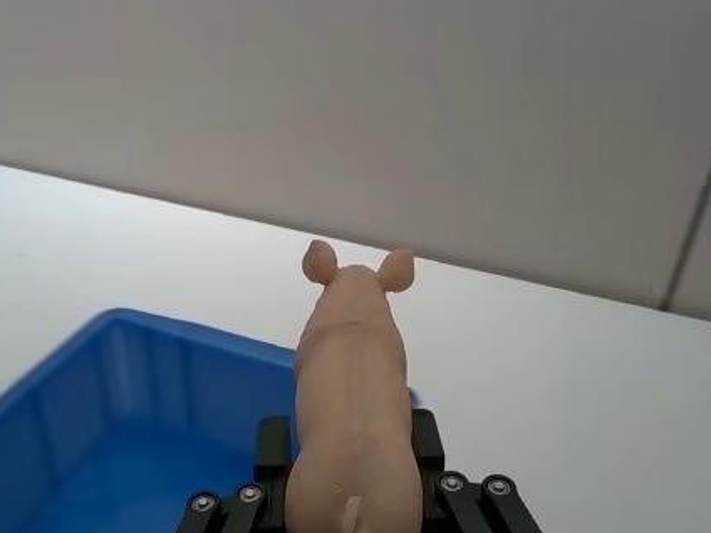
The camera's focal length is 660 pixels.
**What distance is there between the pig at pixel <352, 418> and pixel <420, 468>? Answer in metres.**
Approximately 0.021 meters.

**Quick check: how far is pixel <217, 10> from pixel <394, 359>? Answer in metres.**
Approximately 0.465 meters.

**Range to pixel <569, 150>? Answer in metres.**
Approximately 0.501 meters.

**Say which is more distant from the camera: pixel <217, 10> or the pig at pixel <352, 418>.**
Pixel <217, 10>.

